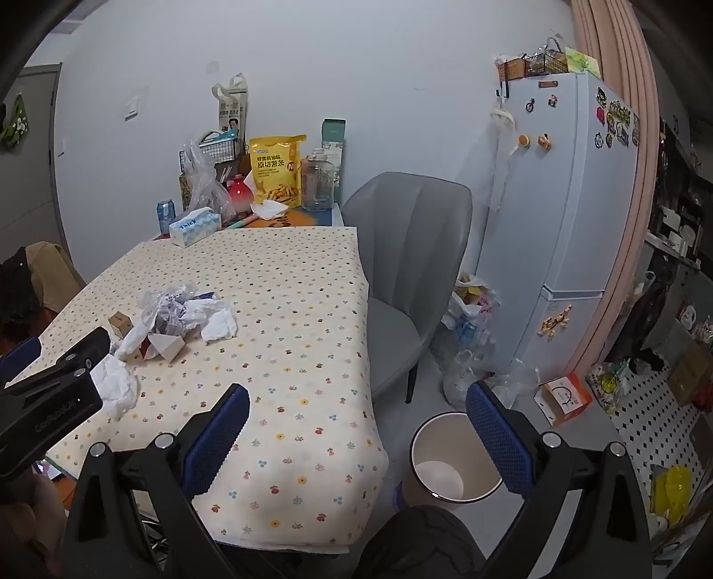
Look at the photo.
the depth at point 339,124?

I'd estimate 0.91 meters.

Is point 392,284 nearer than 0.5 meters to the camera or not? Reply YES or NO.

NO

